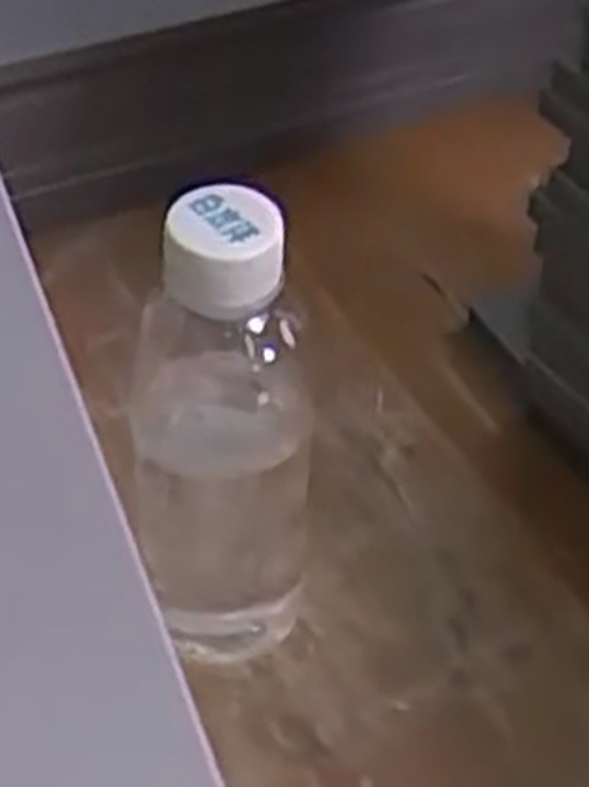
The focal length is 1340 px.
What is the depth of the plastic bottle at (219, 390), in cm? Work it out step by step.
Opposite edges: (219, 180), (219, 660)
True size ≈ 15.2 cm
Apparent size = 660 − 180 = 480 px
Depth = focal length × true size / apparent size = 1340 × 15.2 / 480 = 42.4 cm
